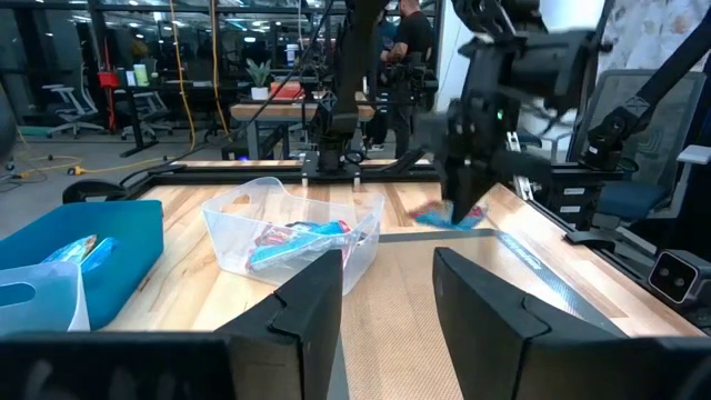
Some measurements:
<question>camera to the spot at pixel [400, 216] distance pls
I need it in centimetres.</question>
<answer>That's 60.3 centimetres.</answer>
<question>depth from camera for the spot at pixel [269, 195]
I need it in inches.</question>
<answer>Maybe 25.8 inches.</answer>
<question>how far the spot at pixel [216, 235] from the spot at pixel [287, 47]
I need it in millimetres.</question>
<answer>About 3776 millimetres, straight-line.</answer>
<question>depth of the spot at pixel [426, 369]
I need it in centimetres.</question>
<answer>It's about 30.3 centimetres away.</answer>
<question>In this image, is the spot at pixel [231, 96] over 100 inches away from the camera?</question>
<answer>Yes.</answer>
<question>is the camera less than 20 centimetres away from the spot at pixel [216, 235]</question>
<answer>No.</answer>
